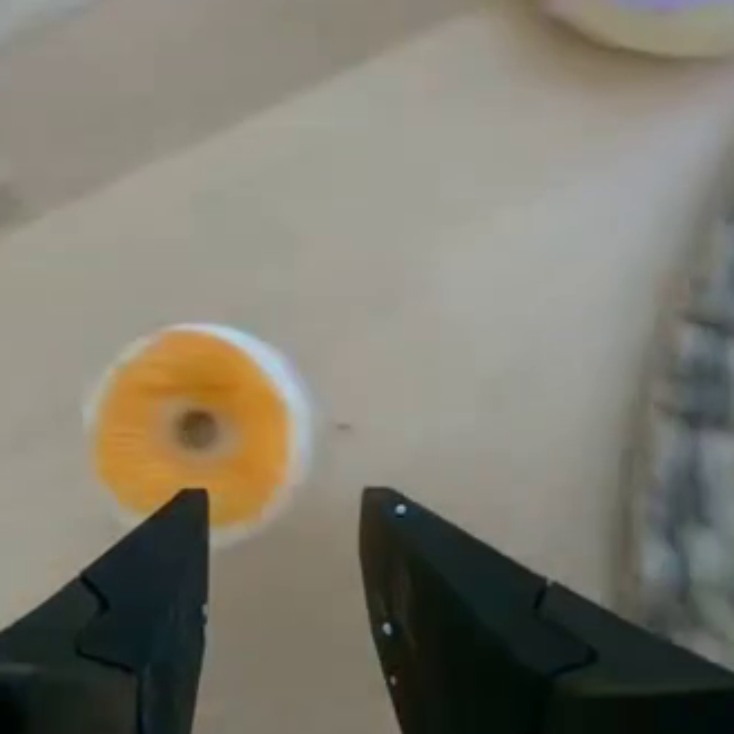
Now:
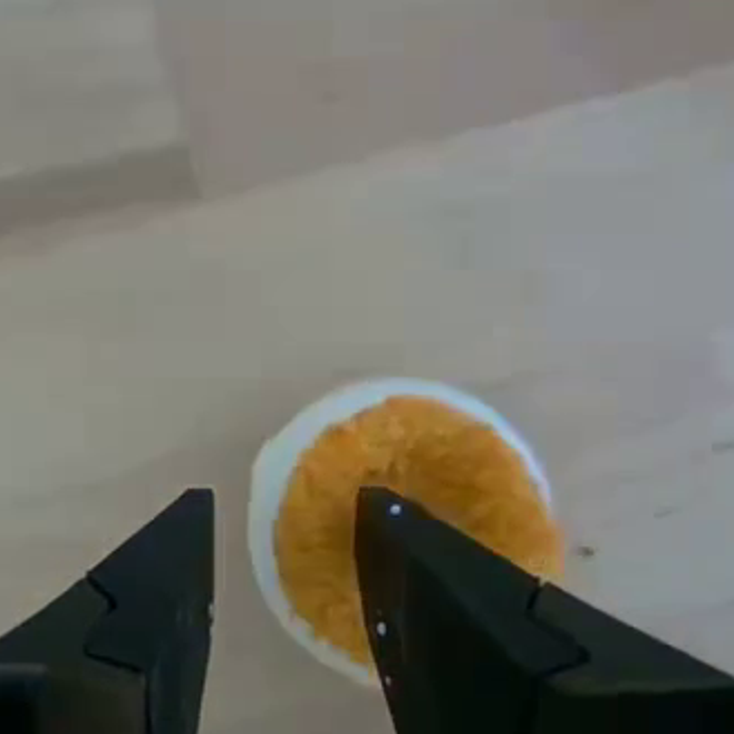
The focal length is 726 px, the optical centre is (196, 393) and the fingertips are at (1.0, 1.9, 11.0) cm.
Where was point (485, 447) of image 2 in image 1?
[236, 361]
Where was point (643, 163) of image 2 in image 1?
[352, 131]
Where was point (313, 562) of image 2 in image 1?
[137, 486]
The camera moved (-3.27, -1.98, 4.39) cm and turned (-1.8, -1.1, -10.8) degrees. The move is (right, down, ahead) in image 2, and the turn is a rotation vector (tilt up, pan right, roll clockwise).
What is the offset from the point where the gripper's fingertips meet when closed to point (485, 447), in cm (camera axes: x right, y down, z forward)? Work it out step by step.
Match in image 1: (236, 361)
Lens distortion: small
Without the rotation = (236, 361) rotated by (1.8, 1.1, 10.8) degrees = (257, 348)
Parallax in x = 257 - 485 = -228 px
Pixels from centre = 257 - 196 = 61 px
Depth = (focal length · move right - pixels from centre · move ahead) / parallax = (726 · (-3.27) - 61 · 4.39) / (-228) = (-2374.02 - 267.79) / (-228) = -2641.81 / (-228) = 11.6 cm
Right of the camera = (x - centre x) · depth / focal length = (485 - 196) · 11.6 / 726 = 4.6 cm
Down from the camera = (y - centre y) · depth / focal length = (447 - 393) · 11.6 / 726 = 0.9 cm
Offset = (right, down, depth) - fingertips = (4.6, 0.9, 11.6) - (1.0, 1.9, 11.0) = (3.6, -1.0, 0.6) cm
Between the fingers? maybe
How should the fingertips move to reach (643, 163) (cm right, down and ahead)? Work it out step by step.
Match in image 1: (352, 131)
Lens distortion: small
Without the rotation = (352, 131) rotated by (1.8, 1.1, 10.8) degrees = (418, 140)
Parallax in x = 418 - 643 = -225 px
Pixels from centre = 418 - 196 = 222 px
Depth = (focal length · move right - pixels from centre · move ahead) / parallax = (726 · (-3.27) - 222 · 4.39) / (-225) = (-2374.02 - 974.58) / (-225) = -3348.6 / (-225) = 14.9 cm
Right of the camera = (x - centre x) · depth / focal length = (643 - 196) · 14.9 / 726 = 9.2 cm
Down from the camera = (y - centre y) · depth / focal length = (163 - 393) · 14.9 / 726 = -4.7 cm
Offset = (right, down, depth) - fingertips = (9.2, -4.7, 14.9) - (1.0, 1.9, 11.0) = (8.2, -6.6, 3.9) cm
Between the fingers? no
